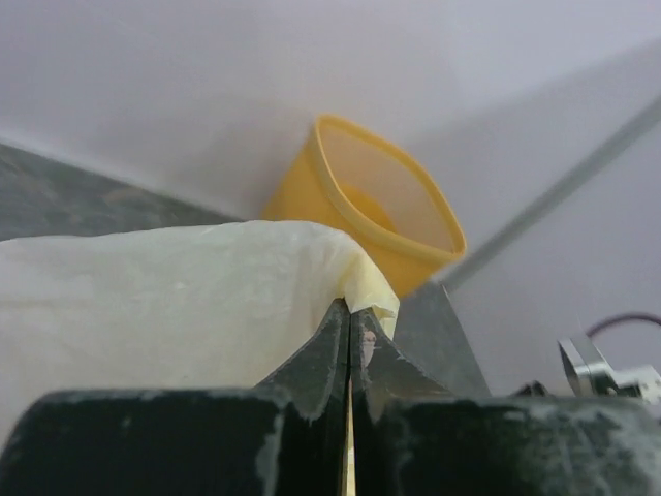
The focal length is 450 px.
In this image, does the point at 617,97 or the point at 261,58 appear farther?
the point at 617,97

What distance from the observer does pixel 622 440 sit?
3.0 cm

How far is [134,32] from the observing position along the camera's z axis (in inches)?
24.39

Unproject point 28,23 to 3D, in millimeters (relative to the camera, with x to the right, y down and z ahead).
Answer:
(-385, -287, 588)

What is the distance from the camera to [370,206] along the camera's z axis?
2.584 ft

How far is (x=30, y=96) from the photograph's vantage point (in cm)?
65.4

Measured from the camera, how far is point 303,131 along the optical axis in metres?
0.785

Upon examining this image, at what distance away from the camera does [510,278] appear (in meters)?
1.064

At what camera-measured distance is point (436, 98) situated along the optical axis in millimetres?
787

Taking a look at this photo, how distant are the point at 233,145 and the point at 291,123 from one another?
106 mm

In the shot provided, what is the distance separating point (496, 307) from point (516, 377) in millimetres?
175

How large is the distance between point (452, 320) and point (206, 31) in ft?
2.702

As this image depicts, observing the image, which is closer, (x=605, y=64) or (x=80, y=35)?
(x=80, y=35)

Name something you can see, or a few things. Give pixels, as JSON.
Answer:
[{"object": "film", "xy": [149, 300]}]

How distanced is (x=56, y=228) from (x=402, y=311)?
668 mm

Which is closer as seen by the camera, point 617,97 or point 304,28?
point 304,28

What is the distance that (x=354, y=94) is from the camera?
0.749m

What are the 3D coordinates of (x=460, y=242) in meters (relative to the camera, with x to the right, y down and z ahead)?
(0.189, -0.008, 0.641)
